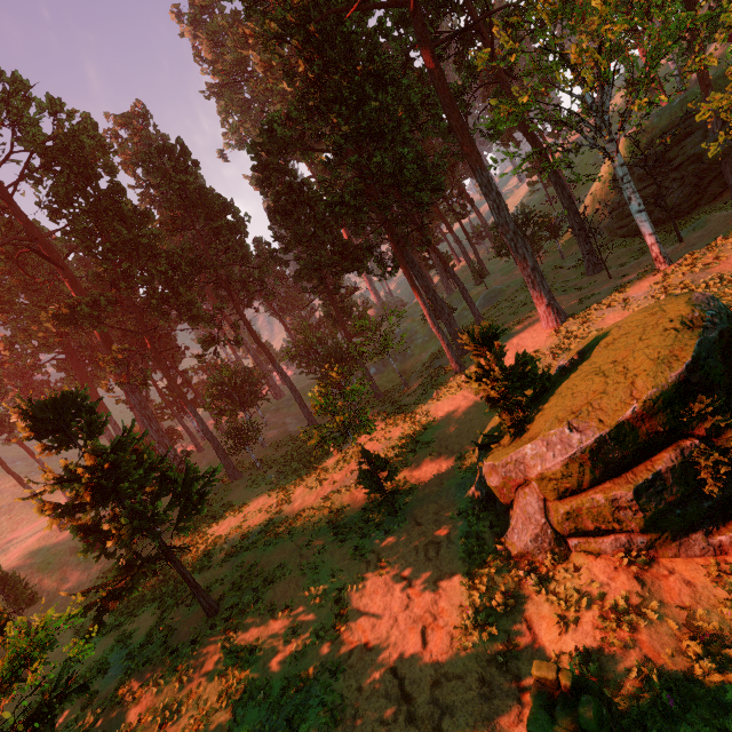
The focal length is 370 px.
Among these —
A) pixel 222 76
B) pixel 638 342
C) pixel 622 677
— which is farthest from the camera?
pixel 222 76

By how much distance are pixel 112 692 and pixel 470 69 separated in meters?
38.9

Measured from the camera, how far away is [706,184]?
28.1 metres

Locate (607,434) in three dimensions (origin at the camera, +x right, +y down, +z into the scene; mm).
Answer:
(5582, 1570, 8445)

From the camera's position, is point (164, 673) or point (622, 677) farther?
point (164, 673)

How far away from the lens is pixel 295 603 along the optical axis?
47.4 feet

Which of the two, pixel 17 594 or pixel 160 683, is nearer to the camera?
pixel 160 683

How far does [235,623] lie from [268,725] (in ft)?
16.1

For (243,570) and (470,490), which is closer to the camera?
(470,490)

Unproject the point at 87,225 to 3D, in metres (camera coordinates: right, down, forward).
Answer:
(-20.38, -10.25, 26.78)

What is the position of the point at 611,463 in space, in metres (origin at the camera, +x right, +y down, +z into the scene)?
(5.85, 2.33, 8.73)

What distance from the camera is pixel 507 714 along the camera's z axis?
8.47 metres

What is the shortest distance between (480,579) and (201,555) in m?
17.4

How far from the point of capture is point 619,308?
20484mm

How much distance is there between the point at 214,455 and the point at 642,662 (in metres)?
42.1

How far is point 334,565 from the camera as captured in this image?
15297 mm

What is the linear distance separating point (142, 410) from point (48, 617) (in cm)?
3112

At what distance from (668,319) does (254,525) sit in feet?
71.0

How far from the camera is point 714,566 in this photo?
8.35 meters

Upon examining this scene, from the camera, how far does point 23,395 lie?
4969cm

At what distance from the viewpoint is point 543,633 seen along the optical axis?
9555 mm

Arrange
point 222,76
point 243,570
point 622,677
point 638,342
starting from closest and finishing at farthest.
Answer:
point 622,677
point 638,342
point 243,570
point 222,76

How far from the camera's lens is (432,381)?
28.4 metres
